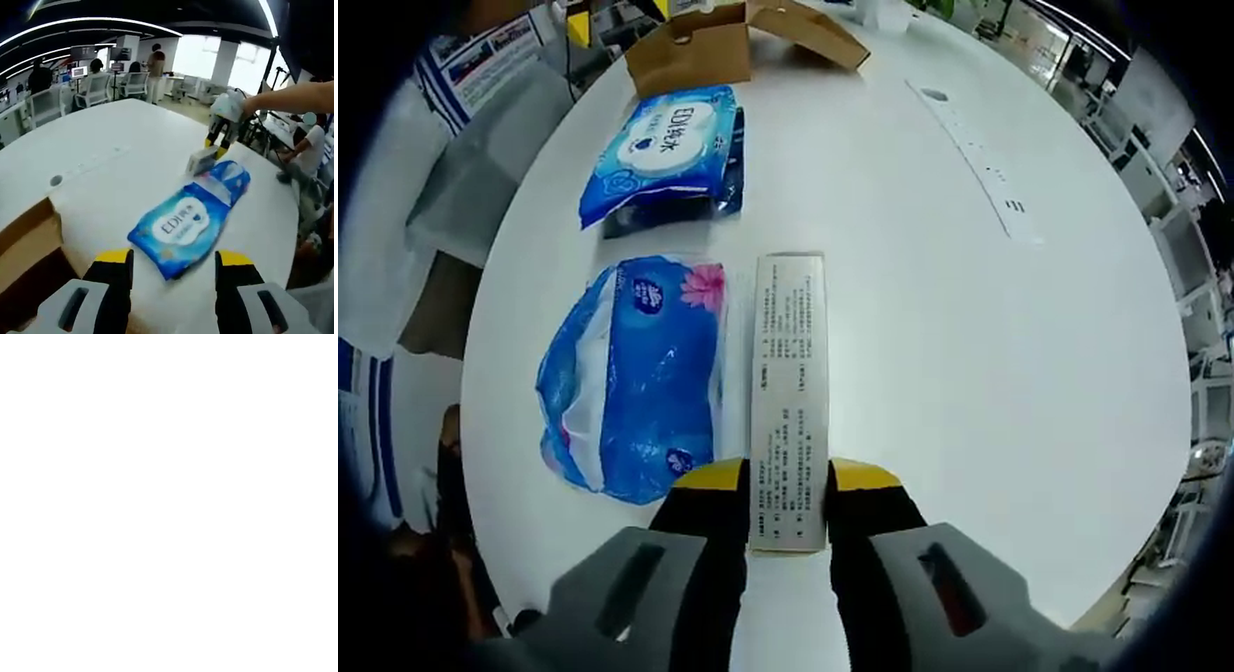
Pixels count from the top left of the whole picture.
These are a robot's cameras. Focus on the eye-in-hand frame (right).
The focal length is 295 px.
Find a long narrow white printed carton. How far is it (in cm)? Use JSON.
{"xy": [789, 399], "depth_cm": 9.8}
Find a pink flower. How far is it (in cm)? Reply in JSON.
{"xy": [705, 288], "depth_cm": 14.6}
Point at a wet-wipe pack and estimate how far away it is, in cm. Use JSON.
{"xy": [667, 147], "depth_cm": 17.4}
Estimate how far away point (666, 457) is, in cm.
10.9
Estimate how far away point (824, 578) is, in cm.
12.5
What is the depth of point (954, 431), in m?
0.15
